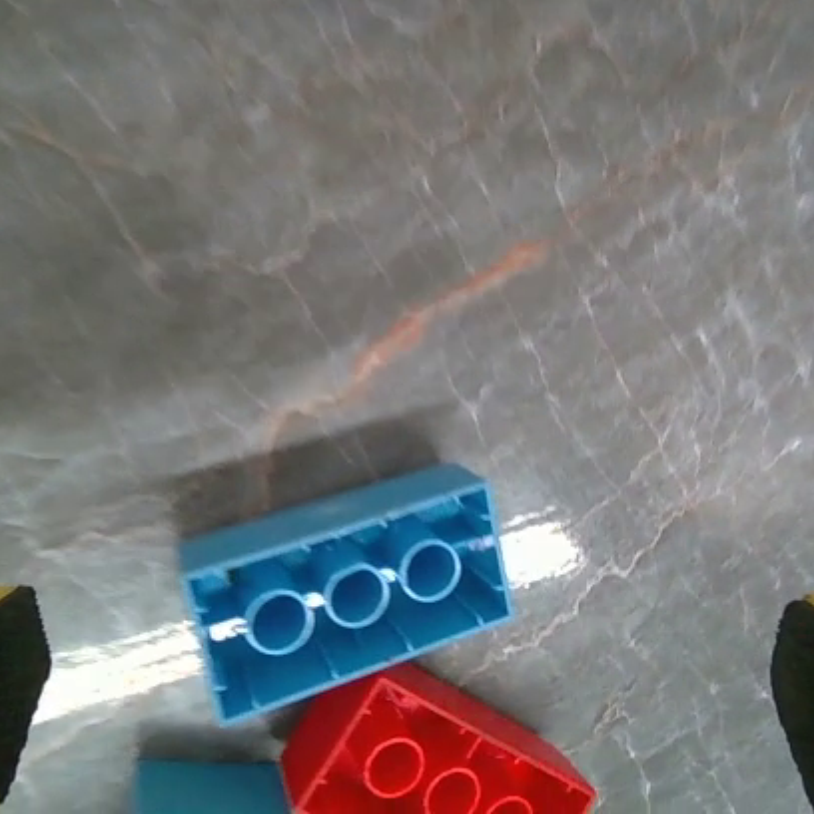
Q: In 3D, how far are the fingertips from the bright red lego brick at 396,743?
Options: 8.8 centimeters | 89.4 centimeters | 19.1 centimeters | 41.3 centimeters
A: 8.8 centimeters
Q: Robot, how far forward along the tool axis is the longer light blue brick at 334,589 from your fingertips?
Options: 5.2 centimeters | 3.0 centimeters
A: 5.2 centimeters
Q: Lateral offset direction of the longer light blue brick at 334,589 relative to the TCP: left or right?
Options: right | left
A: left
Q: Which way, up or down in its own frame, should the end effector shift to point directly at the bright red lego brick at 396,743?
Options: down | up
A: down
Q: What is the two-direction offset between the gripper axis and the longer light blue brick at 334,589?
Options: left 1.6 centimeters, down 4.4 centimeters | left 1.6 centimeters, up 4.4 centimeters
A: left 1.6 centimeters, down 4.4 centimeters
